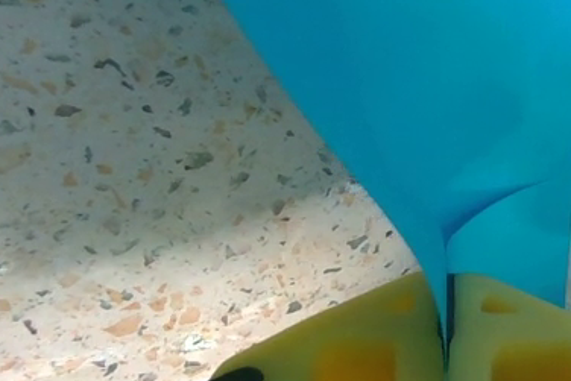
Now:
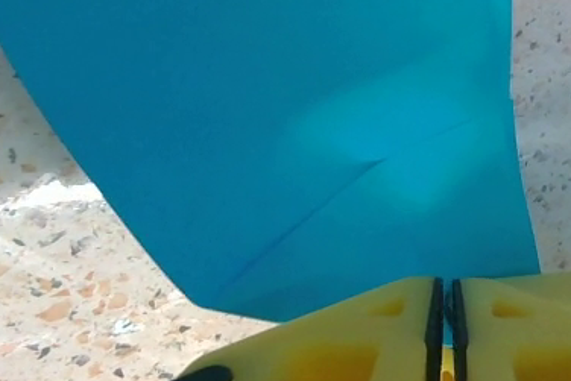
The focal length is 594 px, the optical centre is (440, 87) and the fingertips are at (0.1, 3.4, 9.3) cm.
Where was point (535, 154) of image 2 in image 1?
out of view
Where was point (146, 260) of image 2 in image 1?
[222, 272]
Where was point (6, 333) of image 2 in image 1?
[73, 347]
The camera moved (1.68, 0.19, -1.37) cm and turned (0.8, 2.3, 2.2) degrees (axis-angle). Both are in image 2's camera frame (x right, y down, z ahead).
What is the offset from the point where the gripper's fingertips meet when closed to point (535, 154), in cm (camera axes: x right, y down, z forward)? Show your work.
Same point in image 1: out of view, so can't triangulate
Estimated depth ≈ 17.2 cm
Right of the camera = (x − centre x) × depth / focal length = (535 − 440) × 17.2 / 594 = 2.8 cm
Down from the camera = (y − centre y) × depth / focal length = (154 − 87) × 17.2 / 594 = 1.9 cm
Offset = (right, down, depth) − fingertips = (2.8, 1.9, 17.2) − (0.1, 3.4, 9.3) = (2.7, -1.5, 7.9) cm
Is that point where the fingertips would close? no
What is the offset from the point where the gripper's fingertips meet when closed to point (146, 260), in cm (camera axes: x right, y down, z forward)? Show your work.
Same point in image 1: (222, 272)
Lens distortion: small
With the camera's turn undone = (222, 272) rotated by (-0.8, -2.3, -2.2) degrees = (201, 293)
Parallax in x = 201 − 146 = 55 px
Pixels from centre = 201 − 440 = -239 px
Depth = (focal length × move right − pixels from centre × move ahead) / parallax = (594 × 1.68 − (-239) × (-1.37)) / 55 = (997.92 − 327.43) / 55 = 670.49 / 55 = 12.2 cm
Right of the camera = (x − centre x) × depth / focal length = (146 − 440) × 12.2 / 594 = -6.0 cm
Down from the camera = (y − centre y) × depth / focal length = (260 − 87) × 12.2 / 594 = 3.6 cm
Offset = (right, down, depth) − fingertips = (-6.0, 3.6, 12.2) − (0.1, 3.4, 9.3) = (-6.1, 0.2, 2.9) cm
Is that point where the fingertips would close? no
